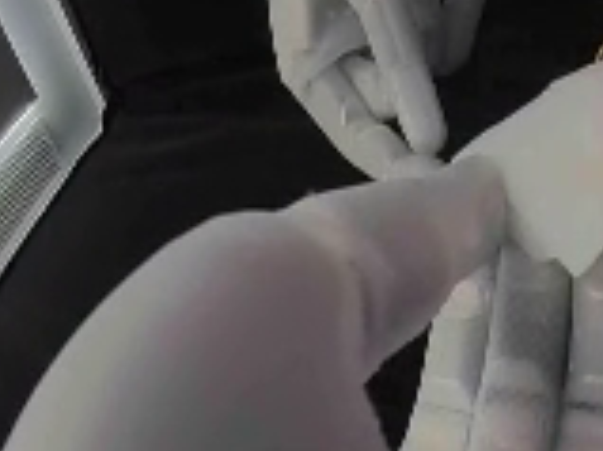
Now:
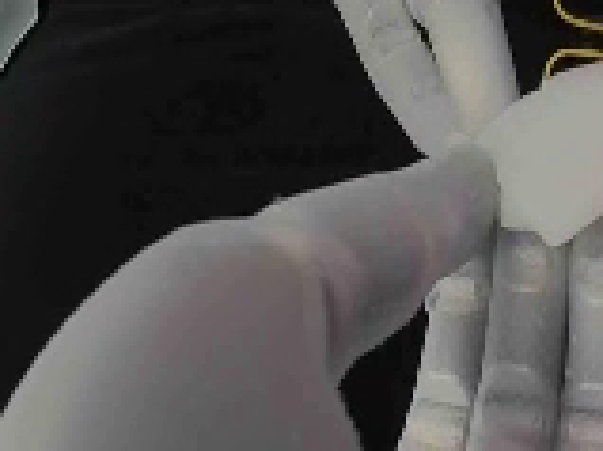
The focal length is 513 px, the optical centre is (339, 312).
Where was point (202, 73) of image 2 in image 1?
[260, 185]
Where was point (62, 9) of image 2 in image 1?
[125, 123]
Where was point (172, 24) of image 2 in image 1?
[230, 139]
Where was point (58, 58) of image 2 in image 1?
[121, 170]
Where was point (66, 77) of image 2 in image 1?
[128, 188]
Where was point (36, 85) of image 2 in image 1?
[99, 194]
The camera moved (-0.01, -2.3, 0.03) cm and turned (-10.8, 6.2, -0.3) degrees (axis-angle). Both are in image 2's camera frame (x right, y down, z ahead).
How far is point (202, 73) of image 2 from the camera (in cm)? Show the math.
Match in image 1: (260, 185)
Lens distortion: too large to triangulate
Depth ≈ 105.8 cm
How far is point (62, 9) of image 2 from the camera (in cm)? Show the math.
Match in image 1: (125, 123)
Lens distortion: too large to triangulate
Depth ≈ 139.4 cm
